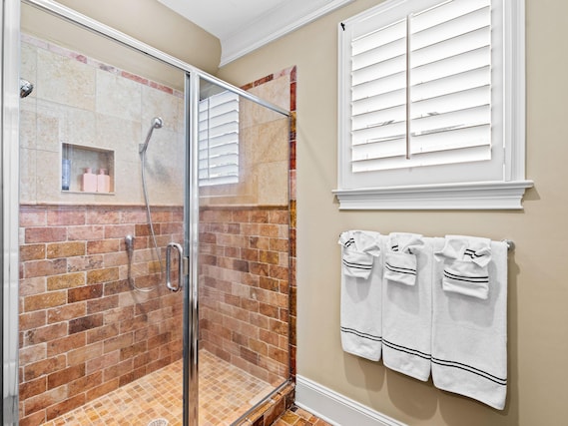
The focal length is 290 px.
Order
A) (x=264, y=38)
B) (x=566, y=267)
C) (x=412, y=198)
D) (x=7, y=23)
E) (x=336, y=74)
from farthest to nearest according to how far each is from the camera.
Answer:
(x=264, y=38)
(x=336, y=74)
(x=412, y=198)
(x=566, y=267)
(x=7, y=23)

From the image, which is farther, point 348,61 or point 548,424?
point 348,61

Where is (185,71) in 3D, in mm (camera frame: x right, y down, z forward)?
(-417, -597, 1217)

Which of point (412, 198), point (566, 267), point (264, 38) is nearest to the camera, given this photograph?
point (566, 267)

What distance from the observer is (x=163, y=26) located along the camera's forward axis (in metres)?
1.81

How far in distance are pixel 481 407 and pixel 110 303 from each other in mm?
1634

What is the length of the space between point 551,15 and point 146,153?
5.40 feet

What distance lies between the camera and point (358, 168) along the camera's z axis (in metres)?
1.45

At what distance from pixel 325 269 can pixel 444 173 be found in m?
0.76

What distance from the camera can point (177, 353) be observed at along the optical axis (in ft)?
4.31

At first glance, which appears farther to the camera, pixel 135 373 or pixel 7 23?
pixel 135 373

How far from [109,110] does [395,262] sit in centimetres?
140

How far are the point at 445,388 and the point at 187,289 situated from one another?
1143 millimetres

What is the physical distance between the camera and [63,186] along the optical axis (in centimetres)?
117

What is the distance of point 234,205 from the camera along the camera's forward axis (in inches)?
56.6

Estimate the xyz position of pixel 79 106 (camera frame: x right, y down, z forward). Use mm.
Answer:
(-824, -430, 1163)

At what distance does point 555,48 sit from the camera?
101 centimetres

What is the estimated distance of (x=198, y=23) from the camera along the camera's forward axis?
6.39 ft

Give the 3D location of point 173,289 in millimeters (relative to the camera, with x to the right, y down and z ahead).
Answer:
(-503, 349, 1312)

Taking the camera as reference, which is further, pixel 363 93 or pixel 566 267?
pixel 363 93

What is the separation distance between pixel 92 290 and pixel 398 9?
1894 mm

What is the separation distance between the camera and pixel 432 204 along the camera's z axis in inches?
49.2

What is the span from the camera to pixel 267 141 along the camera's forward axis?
163 cm
